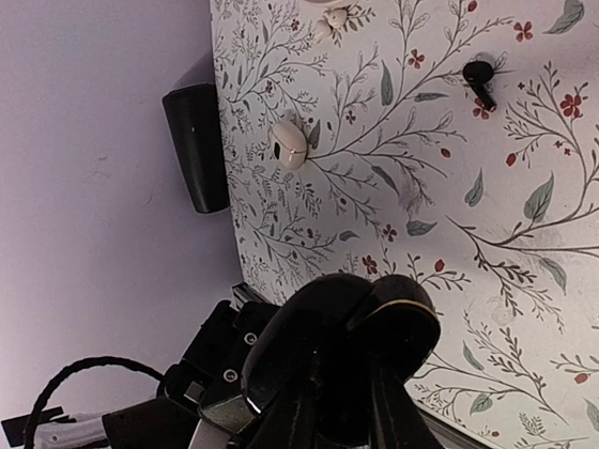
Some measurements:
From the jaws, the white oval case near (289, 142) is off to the left as seen in the photo.
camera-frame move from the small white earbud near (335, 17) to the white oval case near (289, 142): 46 millimetres to the left, 96 millimetres down and 81 millimetres forward
